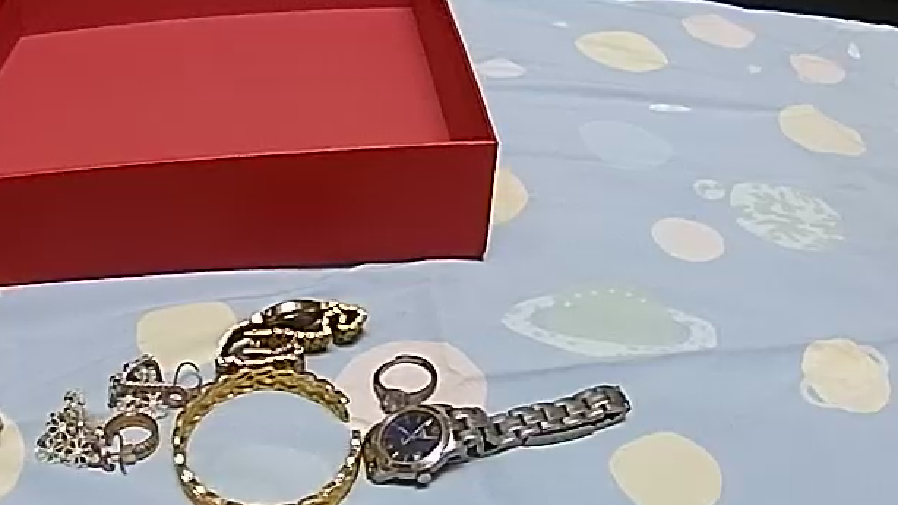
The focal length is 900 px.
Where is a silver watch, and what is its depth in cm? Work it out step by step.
Location: (481, 432)
Opposite edges: (365, 462), (615, 385)
Size in the image = sqrt((615 - 365)**2 + (462 - 385)**2) = 262 px
Physical size ~ 8.3 cm
Depth = focal length * physical size / size in the image = 900 * 8.3 / 262 = 28.5 cm
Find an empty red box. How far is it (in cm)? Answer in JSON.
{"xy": [174, 227], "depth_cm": 30.6}
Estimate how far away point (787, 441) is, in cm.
27.0
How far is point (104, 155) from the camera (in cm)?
37.9
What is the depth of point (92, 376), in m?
0.29
